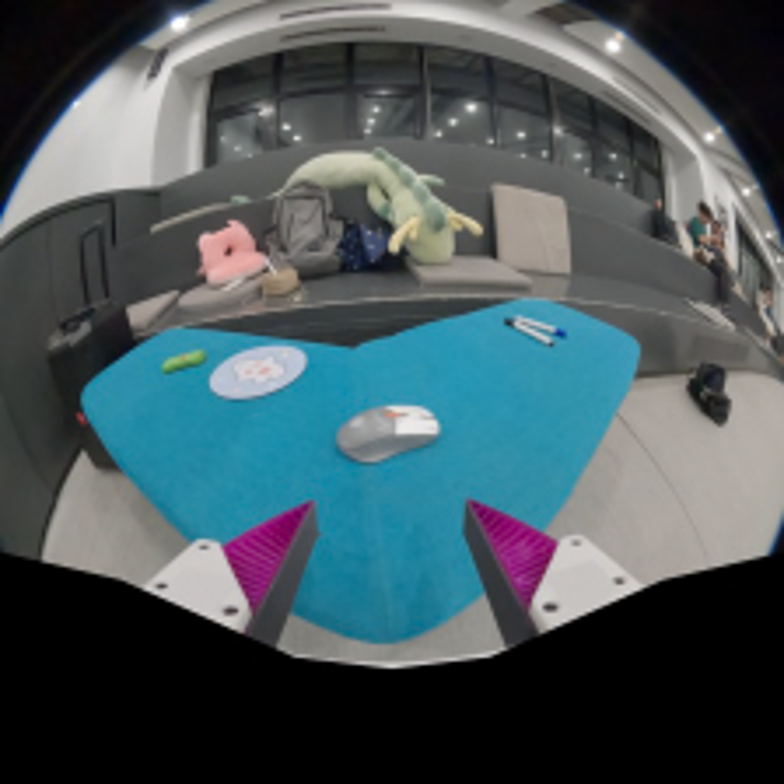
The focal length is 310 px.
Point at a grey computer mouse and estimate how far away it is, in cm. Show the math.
Position in the image: (386, 432)
Edges: (339, 448), (432, 415)
Size in pixels = √((432 - 339)² + (448 - 415)²) = 99 px
Real size ≈ 12.3 cm
Depth = focal length · real size / size in pixels = 310 · 12.3 / 99 = 38.5 cm
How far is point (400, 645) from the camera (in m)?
0.462
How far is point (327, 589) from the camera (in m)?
0.230
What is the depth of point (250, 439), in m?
0.396
